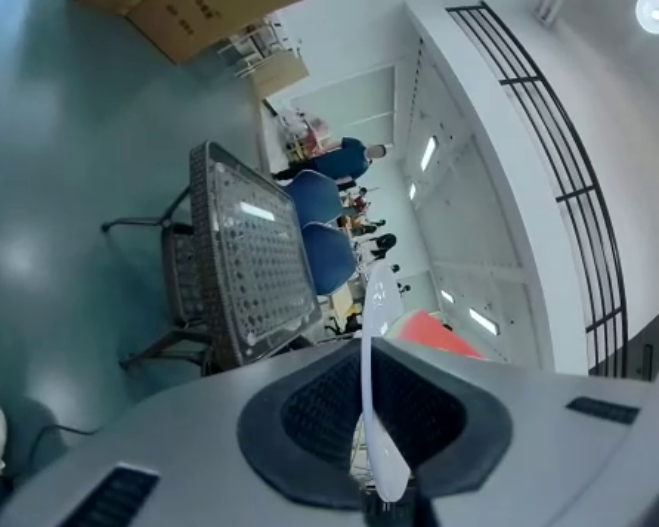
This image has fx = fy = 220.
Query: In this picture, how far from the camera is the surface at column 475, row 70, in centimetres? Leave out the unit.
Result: 155
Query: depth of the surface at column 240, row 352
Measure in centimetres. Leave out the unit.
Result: 51
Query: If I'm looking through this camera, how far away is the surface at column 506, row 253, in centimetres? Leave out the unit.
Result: 245
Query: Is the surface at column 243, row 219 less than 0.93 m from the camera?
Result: Yes
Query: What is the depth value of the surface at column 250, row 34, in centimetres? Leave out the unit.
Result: 160
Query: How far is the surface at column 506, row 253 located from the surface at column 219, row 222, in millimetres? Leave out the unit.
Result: 3237
